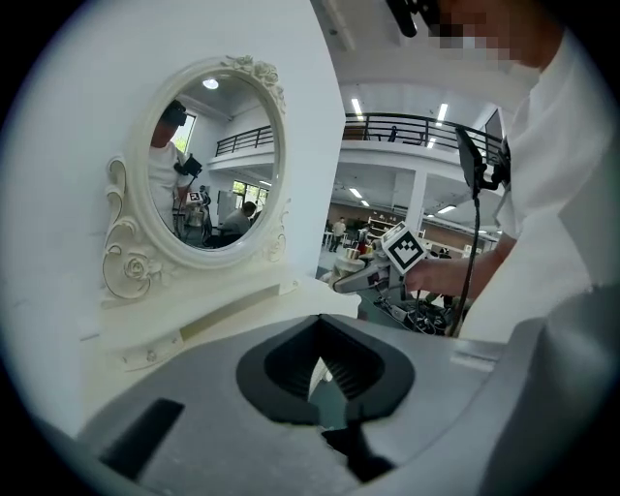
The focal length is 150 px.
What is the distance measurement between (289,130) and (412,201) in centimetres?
275.8

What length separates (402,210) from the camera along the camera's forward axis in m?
4.734

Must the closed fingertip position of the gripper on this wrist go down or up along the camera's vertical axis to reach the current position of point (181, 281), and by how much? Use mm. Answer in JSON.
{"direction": "down", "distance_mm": 45}

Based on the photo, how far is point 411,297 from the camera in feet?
0.892

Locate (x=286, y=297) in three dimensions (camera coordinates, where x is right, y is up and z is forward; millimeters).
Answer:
(-115, -224, 614)

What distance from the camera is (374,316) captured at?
6.462 feet

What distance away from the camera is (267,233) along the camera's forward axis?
1.940 feet

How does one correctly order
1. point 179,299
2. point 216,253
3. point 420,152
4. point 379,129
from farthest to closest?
point 379,129
point 420,152
point 216,253
point 179,299

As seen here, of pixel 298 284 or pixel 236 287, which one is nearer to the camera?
pixel 236 287

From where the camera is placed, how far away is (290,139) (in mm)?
552

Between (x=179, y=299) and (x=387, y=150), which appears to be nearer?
(x=179, y=299)

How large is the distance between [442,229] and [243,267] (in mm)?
6407

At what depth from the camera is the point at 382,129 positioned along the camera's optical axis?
279.6 centimetres

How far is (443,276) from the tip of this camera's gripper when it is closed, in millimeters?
277

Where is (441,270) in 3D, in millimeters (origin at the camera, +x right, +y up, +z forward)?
(253, -47, 231)

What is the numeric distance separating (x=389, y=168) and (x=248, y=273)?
3348 mm

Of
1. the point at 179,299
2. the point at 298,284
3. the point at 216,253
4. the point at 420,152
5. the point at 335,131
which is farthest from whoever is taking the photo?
the point at 420,152

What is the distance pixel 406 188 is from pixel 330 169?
11.991ft

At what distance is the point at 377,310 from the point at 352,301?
181.7 cm

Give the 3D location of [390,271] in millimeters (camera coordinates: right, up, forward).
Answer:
(146, -47, 252)

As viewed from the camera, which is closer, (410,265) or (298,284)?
(410,265)

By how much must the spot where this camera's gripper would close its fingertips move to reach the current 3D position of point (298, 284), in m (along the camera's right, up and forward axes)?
(-0.075, -0.132, 0.593)

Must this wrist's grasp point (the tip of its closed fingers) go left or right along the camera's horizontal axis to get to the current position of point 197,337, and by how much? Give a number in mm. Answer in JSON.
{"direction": "left", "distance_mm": 318}

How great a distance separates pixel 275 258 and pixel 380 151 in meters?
3.191

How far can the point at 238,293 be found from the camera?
0.420 meters

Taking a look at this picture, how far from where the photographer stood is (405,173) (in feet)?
8.808

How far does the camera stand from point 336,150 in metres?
1.089
